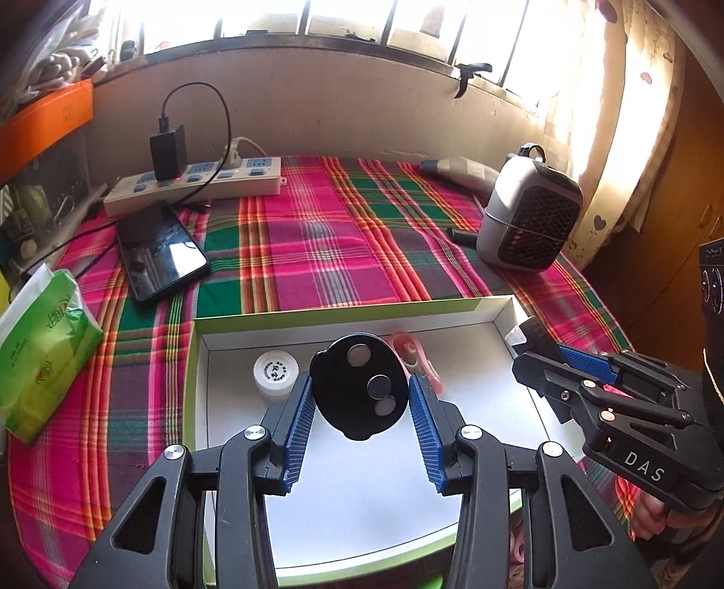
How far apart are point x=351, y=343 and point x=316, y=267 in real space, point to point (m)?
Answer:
0.140 m
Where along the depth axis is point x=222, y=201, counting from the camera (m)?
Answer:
0.288 m
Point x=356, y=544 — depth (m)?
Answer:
0.111 m
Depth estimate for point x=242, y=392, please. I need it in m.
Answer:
0.157 m
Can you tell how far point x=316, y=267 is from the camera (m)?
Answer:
0.243 m
